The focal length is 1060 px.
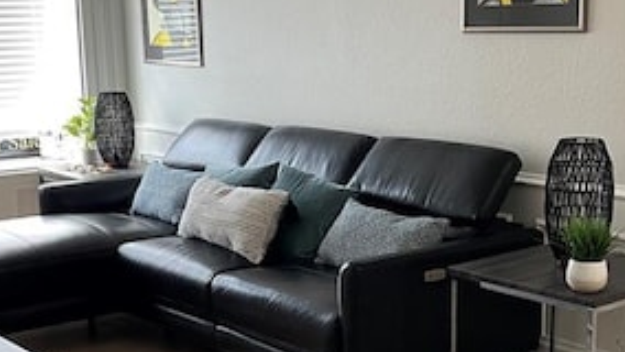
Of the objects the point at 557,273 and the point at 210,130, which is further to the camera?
the point at 210,130

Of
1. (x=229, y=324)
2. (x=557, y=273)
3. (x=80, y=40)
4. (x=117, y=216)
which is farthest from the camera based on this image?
(x=80, y=40)

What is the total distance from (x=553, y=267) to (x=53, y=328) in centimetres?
256

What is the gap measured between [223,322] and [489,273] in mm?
1116

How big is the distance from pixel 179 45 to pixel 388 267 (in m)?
2.82

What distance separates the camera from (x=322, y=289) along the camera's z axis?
3.70 meters

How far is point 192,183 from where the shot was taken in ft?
16.0

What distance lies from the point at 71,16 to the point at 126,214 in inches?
64.6

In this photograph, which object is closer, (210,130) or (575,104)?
(575,104)

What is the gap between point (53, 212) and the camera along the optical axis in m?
5.10

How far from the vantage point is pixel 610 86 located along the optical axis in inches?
145

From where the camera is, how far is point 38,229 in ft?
15.3

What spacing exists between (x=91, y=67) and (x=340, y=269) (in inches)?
125

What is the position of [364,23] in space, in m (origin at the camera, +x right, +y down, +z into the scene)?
(0.23, -0.66, 4.65)

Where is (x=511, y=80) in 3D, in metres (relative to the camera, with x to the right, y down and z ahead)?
(0.76, -0.36, 4.03)

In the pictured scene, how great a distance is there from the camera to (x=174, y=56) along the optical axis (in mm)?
5926

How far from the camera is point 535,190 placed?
3.98 m

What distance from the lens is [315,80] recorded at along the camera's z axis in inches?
195

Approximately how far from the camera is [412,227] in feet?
12.4

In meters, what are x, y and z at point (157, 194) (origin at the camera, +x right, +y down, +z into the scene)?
(-0.73, 0.09, 4.99)

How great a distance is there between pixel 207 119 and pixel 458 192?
76.8 inches

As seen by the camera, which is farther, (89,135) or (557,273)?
(89,135)

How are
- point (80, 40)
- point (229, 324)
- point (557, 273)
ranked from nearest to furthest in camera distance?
1. point (557, 273)
2. point (229, 324)
3. point (80, 40)
